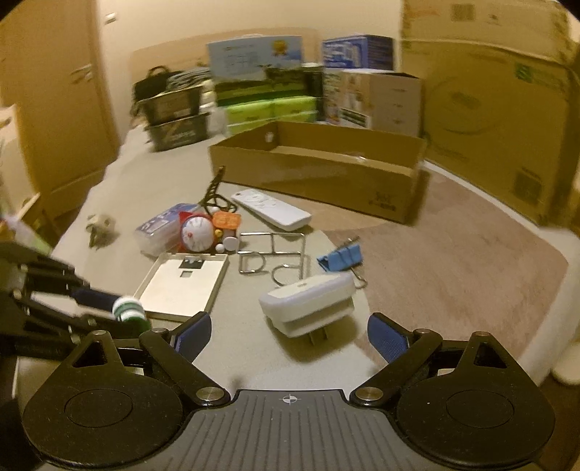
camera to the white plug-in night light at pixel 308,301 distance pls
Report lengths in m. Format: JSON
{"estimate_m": 0.174}
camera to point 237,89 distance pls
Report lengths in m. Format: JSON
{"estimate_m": 0.660}
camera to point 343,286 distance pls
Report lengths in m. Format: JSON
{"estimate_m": 0.182}
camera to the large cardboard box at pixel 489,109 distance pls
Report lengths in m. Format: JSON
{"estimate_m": 0.320}
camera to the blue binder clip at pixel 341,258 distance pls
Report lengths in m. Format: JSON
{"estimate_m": 0.267}
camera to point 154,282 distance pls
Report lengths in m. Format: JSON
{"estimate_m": 0.267}
